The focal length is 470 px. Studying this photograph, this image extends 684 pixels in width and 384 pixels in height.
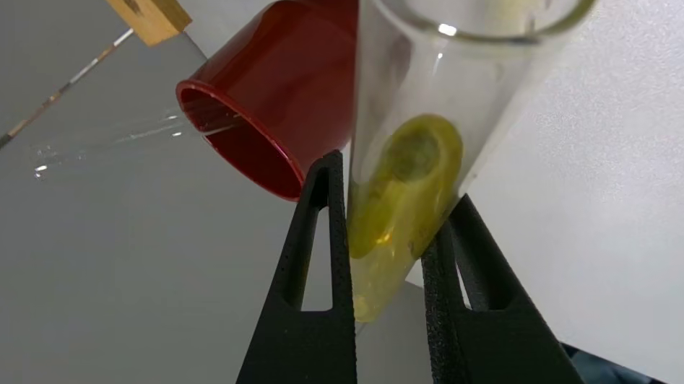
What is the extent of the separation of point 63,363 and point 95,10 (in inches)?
10.96

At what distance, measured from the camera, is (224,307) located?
456 millimetres

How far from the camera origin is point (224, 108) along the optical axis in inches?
9.96

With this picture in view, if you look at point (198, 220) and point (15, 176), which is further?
point (198, 220)

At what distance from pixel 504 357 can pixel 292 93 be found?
0.153 meters

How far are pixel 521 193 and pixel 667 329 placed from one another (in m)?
0.133

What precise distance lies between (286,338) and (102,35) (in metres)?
0.356

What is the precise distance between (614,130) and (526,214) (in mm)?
102

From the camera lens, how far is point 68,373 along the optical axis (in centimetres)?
37.6

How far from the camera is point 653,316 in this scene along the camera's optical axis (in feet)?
0.970

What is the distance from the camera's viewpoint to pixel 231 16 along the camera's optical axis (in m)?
0.321

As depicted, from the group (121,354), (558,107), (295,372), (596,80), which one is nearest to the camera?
(295,372)

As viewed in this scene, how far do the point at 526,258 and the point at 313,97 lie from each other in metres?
0.216

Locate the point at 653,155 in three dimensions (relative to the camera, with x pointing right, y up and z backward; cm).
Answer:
(13.3, 1.6, -19.7)

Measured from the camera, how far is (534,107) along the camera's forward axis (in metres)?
0.217

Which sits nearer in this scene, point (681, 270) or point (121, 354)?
point (681, 270)

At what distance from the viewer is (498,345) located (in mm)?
74

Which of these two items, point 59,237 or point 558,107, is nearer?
point 558,107

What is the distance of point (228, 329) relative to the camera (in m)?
0.462

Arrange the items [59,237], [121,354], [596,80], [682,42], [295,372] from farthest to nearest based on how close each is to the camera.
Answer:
[121,354], [59,237], [596,80], [682,42], [295,372]

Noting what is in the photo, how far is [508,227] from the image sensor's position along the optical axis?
32.0 cm

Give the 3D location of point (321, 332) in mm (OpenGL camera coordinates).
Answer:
(-3, -23, -78)

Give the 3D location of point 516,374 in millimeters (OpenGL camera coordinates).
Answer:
(26, -27, -70)
